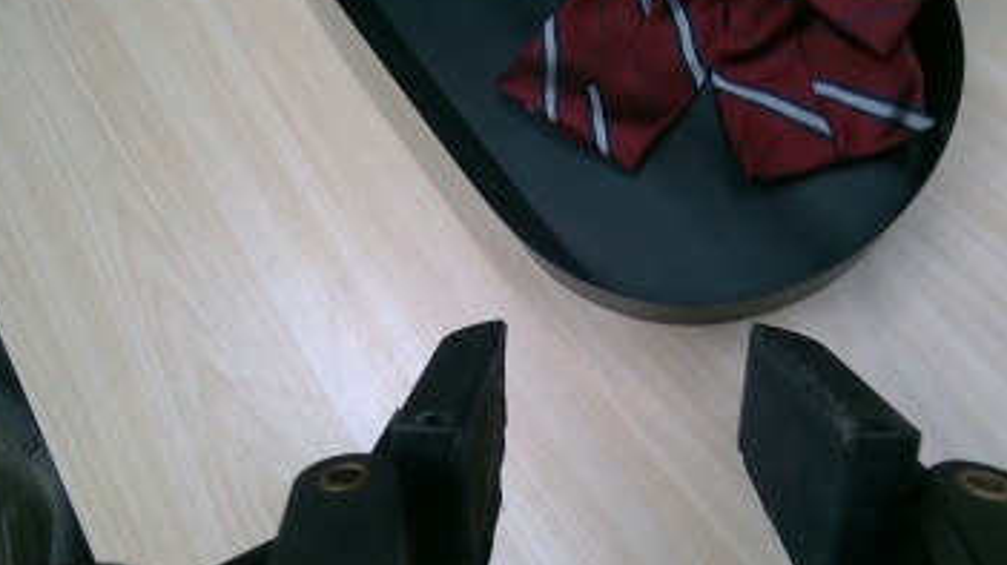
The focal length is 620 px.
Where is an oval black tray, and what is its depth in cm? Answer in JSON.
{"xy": [684, 245], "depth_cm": 21.1}
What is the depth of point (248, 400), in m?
0.231
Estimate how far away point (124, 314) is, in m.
0.249
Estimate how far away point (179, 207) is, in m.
0.255
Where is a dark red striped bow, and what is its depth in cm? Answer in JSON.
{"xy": [796, 44], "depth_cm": 20.7}
